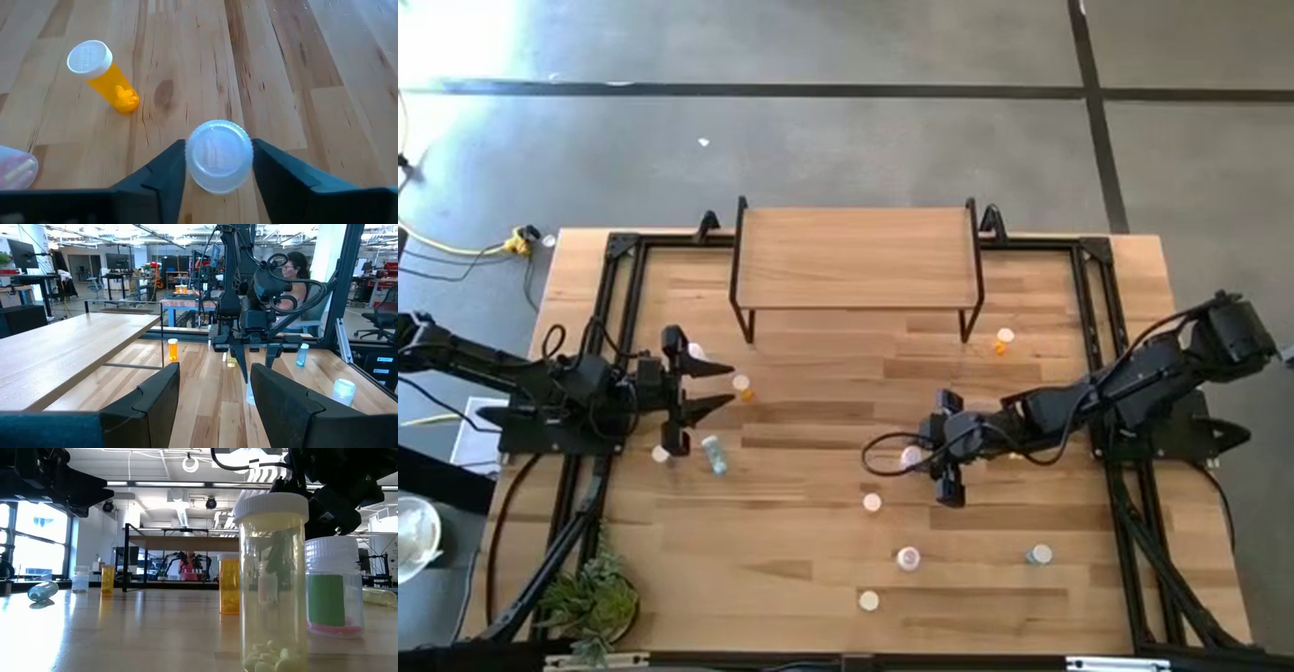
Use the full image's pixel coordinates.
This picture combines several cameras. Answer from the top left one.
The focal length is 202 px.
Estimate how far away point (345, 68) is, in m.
0.17
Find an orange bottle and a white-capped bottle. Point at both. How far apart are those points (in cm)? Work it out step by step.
Orange bottle: at (102, 74), depth ≈ 12.5 cm
White-capped bottle: at (219, 155), depth ≈ 9.4 cm
Gap in the image plane ≈ 8.3 cm
Depth gap = 12.5 - 9.4 = 3.1 cm
Total distance = sqrt(gap in the image plane^2 + depth gap^2) = sqrt(8.3^2 + 3.1^2) = 8.9 cm
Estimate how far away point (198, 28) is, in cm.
20.7
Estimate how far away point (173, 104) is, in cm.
17.1
